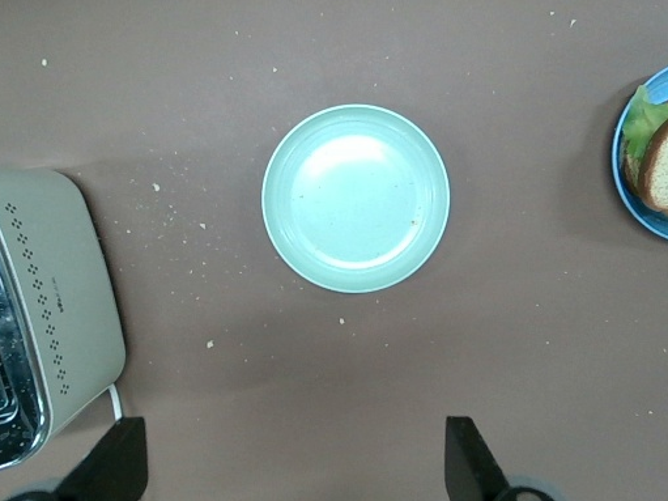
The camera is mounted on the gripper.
<question>Camera distance of the point at (378, 330)? No need to be exact.</question>
<answer>58 cm</answer>
<question>Is the point at (49, 49) nearer than 100 cm to the camera or not? Reply YES or NO.</question>
<answer>YES</answer>
<question>How far off is the point at (553, 407) from the point at (222, 373)? No need to be exact.</question>
<answer>38 cm</answer>
